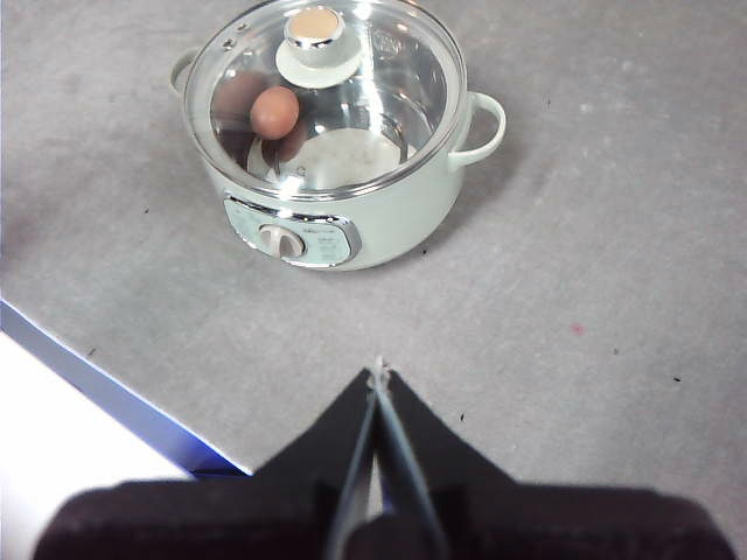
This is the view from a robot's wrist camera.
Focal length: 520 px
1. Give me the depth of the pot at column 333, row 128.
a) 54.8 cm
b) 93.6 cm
a)
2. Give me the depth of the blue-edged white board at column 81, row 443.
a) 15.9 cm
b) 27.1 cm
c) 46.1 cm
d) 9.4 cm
c)
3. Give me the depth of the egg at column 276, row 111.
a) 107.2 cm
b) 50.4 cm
b)
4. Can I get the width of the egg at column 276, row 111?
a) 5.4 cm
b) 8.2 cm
a)
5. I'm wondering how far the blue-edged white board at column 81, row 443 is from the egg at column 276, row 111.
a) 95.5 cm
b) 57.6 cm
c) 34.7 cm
c)
